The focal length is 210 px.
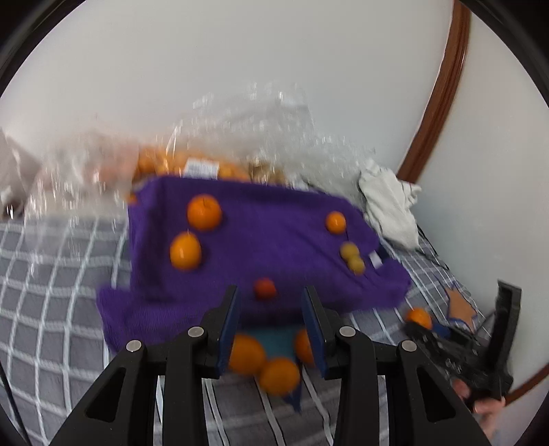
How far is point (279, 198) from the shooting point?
333mm

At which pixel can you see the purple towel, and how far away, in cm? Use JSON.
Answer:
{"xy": [274, 233], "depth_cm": 29.0}

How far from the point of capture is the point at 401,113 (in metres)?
0.458

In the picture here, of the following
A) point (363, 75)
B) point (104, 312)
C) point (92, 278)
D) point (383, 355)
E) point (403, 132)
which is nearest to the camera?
point (383, 355)

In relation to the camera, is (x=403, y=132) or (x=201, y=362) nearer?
(x=201, y=362)

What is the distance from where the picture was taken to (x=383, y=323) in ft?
0.756

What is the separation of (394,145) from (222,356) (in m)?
0.707

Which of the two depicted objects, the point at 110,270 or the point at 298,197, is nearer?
the point at 110,270

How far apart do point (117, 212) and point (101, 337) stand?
15.6cm

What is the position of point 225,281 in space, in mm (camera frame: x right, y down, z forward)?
(-47, 45, 208)

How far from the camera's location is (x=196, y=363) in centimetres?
6.2

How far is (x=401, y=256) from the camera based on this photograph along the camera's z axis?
1.201ft

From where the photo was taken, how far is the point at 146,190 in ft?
0.772

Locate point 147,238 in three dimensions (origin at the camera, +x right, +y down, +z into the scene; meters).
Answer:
(-0.119, 0.001, 0.180)

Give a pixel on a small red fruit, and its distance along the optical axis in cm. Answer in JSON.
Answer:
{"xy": [264, 288], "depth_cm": 19.5}

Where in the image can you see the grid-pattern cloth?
(51, 292)

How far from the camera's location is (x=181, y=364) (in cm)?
5.7

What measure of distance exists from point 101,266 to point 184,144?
0.247 metres

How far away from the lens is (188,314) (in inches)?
5.40

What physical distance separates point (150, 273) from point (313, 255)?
0.666 ft
